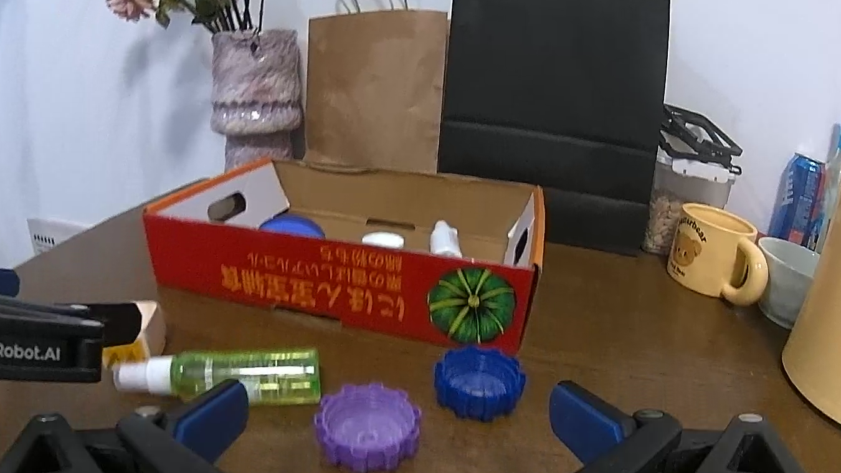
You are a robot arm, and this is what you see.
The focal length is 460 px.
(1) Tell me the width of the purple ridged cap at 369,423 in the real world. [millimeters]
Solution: Probably around 53 mm.
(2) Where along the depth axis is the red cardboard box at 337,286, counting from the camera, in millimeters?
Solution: Approximately 329 mm.
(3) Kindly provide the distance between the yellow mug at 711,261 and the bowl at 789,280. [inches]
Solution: Straight line: 3.6 in.
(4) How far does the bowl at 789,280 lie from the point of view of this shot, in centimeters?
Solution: Somewhere near 33.2 cm.
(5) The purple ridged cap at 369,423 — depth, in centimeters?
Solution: Approximately 22.8 cm.
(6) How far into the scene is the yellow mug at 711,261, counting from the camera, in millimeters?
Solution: It's roughly 403 mm from the lens.
